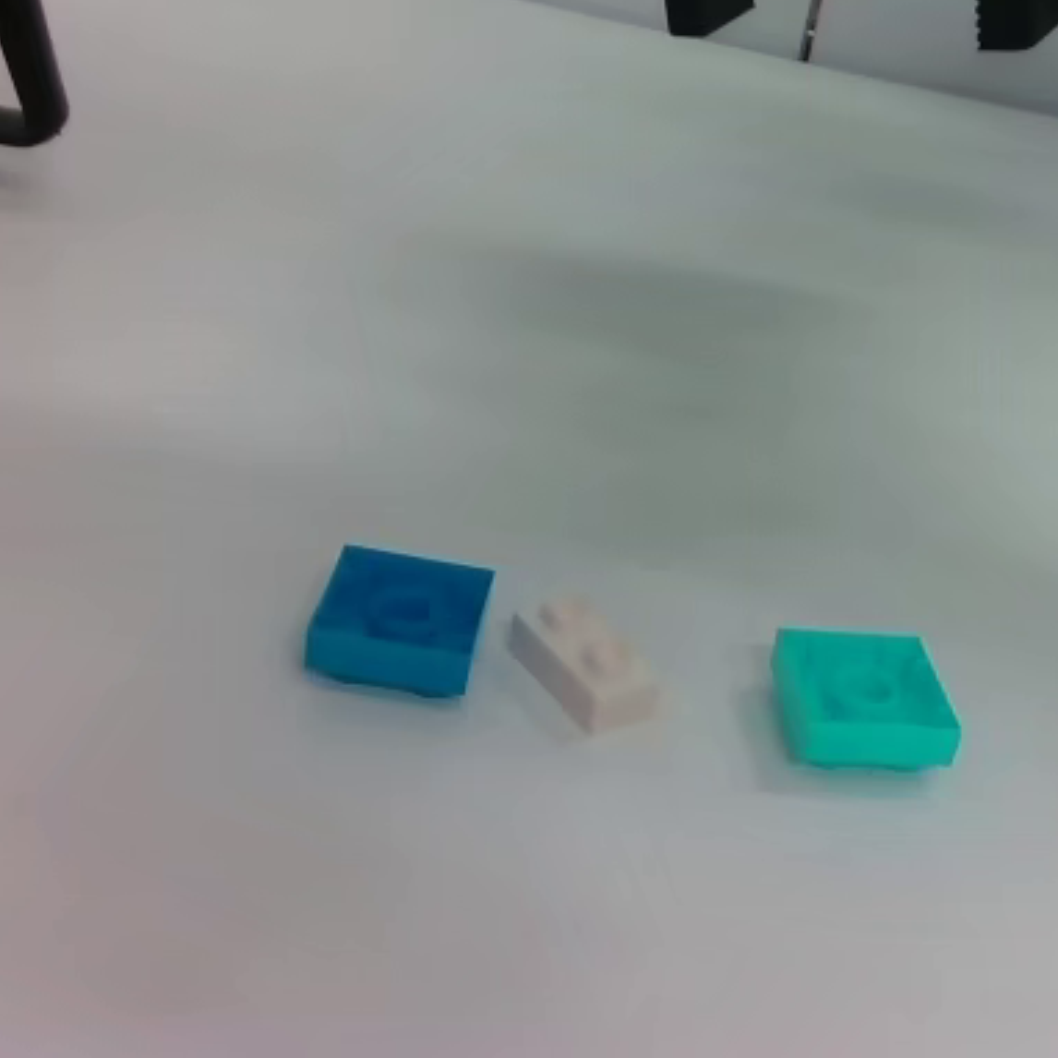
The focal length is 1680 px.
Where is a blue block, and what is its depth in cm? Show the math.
Position in the image: (397, 616)
Endpoints: (315, 608), (476, 636)
Apparent size = sqrt((476 - 315)^2 + (636 - 608)^2) = 163 px
Actual size ≈ 3.1 cm
Depth = focal length * actual size / apparent size = 1680 * 3.1 / 163 = 32.0 cm
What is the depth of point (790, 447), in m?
0.444
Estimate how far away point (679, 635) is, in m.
0.360
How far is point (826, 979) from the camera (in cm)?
28.1
